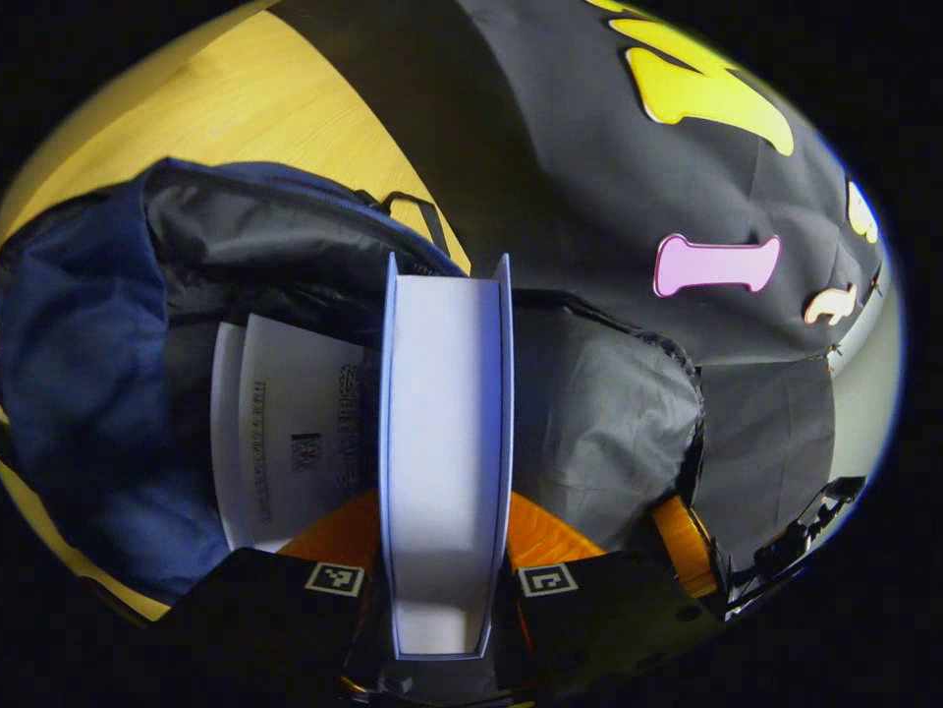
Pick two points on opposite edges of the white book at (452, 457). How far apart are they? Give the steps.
Actual size ≈ 4.3 cm
Opposite edges: (380, 457), (511, 458)
Size in pixels = √((511 - 380)² + (458 - 457)²) = 131 px
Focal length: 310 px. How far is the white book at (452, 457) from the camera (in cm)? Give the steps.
Depth = focal length × actual size / size in pixels = 310 × 4.3 / 131 = 10.2 cm
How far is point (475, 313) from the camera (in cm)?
10.6
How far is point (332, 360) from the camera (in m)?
0.18
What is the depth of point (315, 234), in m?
0.13
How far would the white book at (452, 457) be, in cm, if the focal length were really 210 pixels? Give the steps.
Depth = focal length × actual size / size in pixels = 210 × 4.3 / 131 = 6.9 cm
